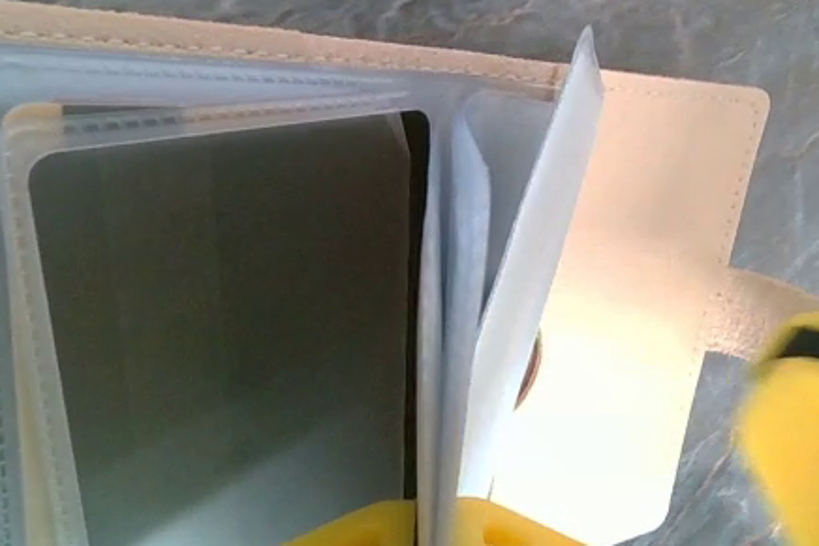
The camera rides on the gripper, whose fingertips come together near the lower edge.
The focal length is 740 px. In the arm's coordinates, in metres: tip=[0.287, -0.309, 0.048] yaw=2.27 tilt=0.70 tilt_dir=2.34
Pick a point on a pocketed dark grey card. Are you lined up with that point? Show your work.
Pocketed dark grey card: at (224, 321)
Going straight down, the gripper lands at: (300, 427)
Gap right in the picture ≈ -0.010 m
Gap up in the picture ≈ 0.022 m
Picture right, in the arm's axes = (cos(yaw), sin(yaw)) = (cos(2.27), sin(2.27)) = (-0.644, 0.765)
Picture up, in the arm's axes = (-sin(yaw), cos(yaw)) = (-0.765, -0.644)
Move = gap right × picture right + gap up × picture up = -0.010 × (-0.644, 0.765) + 0.022 × (-0.765, -0.644) = (-0.010, -0.022) m
Target = tip + move = (0.287, -0.309) + (-0.010, -0.022) = (0.277, -0.331) m
Length of the move = √((-0.010)² + (-0.022)²) = 0.024 m
Lined up (within 0.02 m)? 0.024 ≥ 0.02, so no
